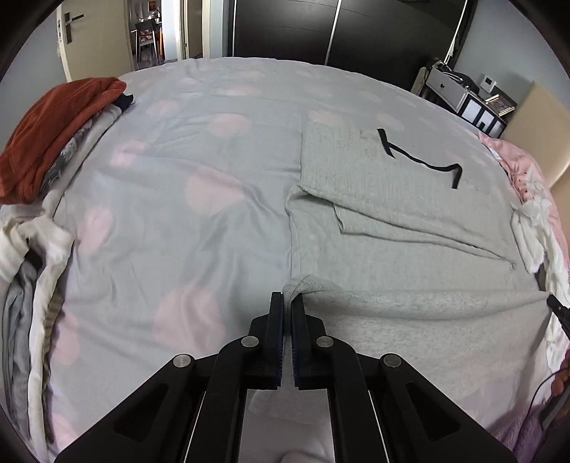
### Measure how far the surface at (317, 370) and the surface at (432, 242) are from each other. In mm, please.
The surface at (317, 370) and the surface at (432, 242) are 260 millimeters apart.

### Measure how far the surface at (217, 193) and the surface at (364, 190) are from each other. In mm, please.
Taking depth into account, the surface at (217, 193) and the surface at (364, 190) are 178 millimeters apart.

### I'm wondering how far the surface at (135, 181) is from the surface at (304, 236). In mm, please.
Between the surface at (304, 236) and the surface at (135, 181), the distance is 237 millimeters.

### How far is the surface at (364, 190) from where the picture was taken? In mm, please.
The z-distance from the camera to the surface at (364, 190) is 253 millimeters.

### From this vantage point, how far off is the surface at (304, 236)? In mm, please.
The image puts the surface at (304, 236) at a depth of 226 millimeters.

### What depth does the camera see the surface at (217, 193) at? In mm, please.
Measured from the camera, the surface at (217, 193) is 241 millimeters away.

